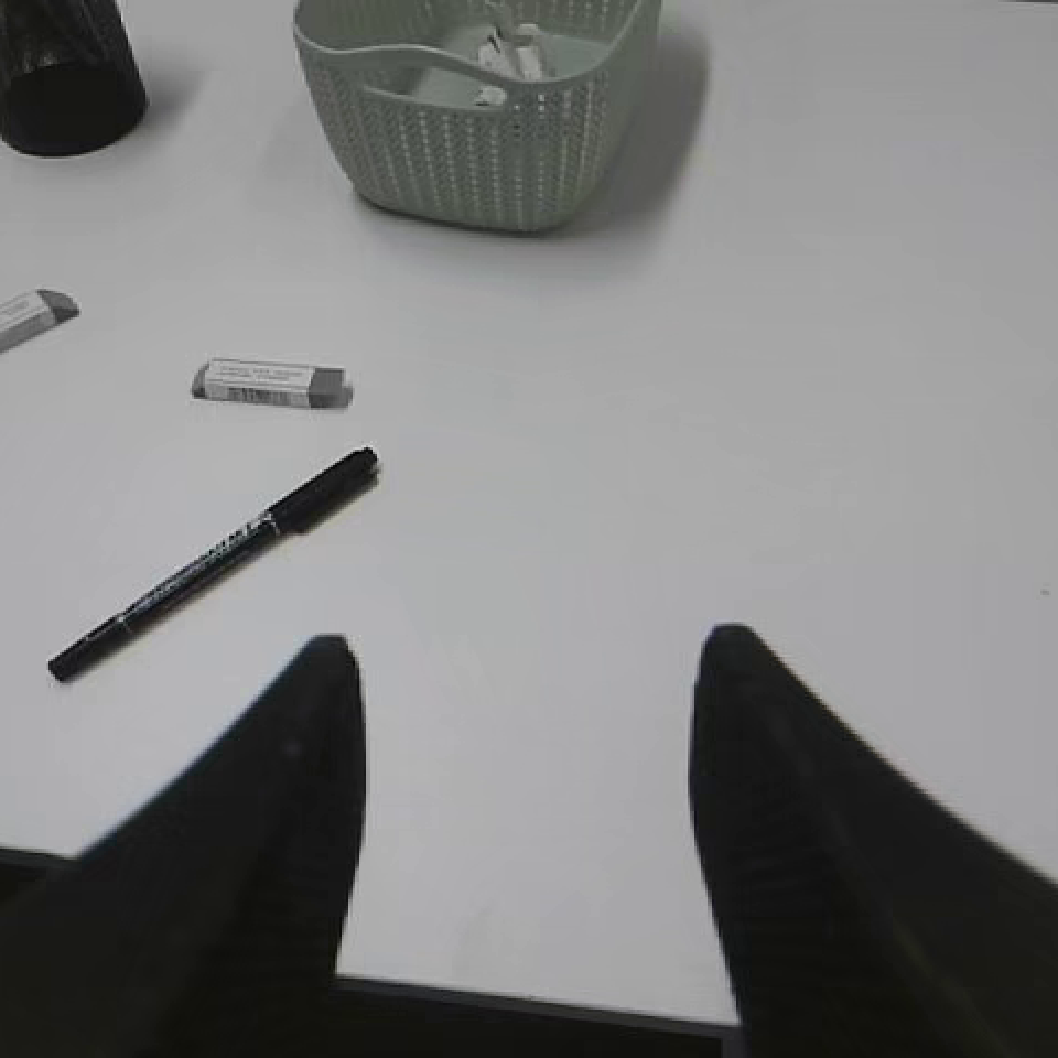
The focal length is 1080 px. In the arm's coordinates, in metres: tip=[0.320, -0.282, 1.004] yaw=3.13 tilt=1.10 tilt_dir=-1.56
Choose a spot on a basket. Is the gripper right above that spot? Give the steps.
Basket: at (386, 122)
Where the gripper would land: below the picture
Offset right in the picture ~ -0.063 m
Offset up in the picture ~ 0.361 m
Picture right, in the arm's axes = (cos(yaw), sin(yaw)) = (cos(3.13), sin(3.13)) = (-1.000, 0.012)
Picture up, in the arm's axes = (-sin(yaw), cos(yaw)) = (-0.012, -1.000)
Move = offset right * picture right + offset up * picture up = -0.063 * (-1.000, 0.012) + 0.361 * (-0.012, -1.000) = (0.059, -0.362) m
New position = tip + move = (0.320, -0.282) + (0.059, -0.362) = (0.379, -0.644) m
Distance to move = sqrt(0.059**2 + (-0.362)**2) = 0.367 m
Lined up (within 0.02 m)? 0.367 >= 0.02, so no
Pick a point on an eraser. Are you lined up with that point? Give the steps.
Eraser: at (34, 314)
Where the gripper would land: below the picture
Offset right in the picture ~ -0.216 m
Offset up in the picture ~ 0.299 m
Picture right, in the arm's axes = (cos(yaw), sin(yaw)) = (cos(3.13), sin(3.13)) = (-1.000, 0.012)
Picture up, in the arm's axes = (-sin(yaw), cos(yaw)) = (-0.012, -1.000)
Move = offset right * picture right + offset up * picture up = -0.216 * (-1.000, 0.012) + 0.299 * (-0.012, -1.000) = (0.212, -0.302) m
New position = tip + move = (0.320, -0.282) + (0.212, -0.302) = (0.532, -0.584) m
Distance to move = sqrt(0.212**2 + (-0.302)**2) = 0.369 m
Lined up (within 0.02 m)? 0.369 >= 0.02, so no
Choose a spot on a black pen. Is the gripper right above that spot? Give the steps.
Black pen: at (342, 483)
Where the gripper would land: below the picture
Offset right in the picture ~ -0.077 m
Offset up in the picture ~ 0.205 m
Picture right, in the arm's axes = (cos(yaw), sin(yaw)) = (cos(3.13), sin(3.13)) = (-1.000, 0.012)
Picture up, in the arm's axes = (-sin(yaw), cos(yaw)) = (-0.012, -1.000)
Move = offset right * picture right + offset up * picture up = -0.077 * (-1.000, 0.012) + 0.205 * (-0.012, -1.000) = (0.075, -0.206) m
New position = tip + move = (0.320, -0.282) + (0.075, -0.206) = (0.395, -0.488) m
Distance to move = sqrt(0.075**2 + (-0.206)**2) = 0.219 m
Lined up (within 0.02 m)? 0.219 >= 0.02, so no
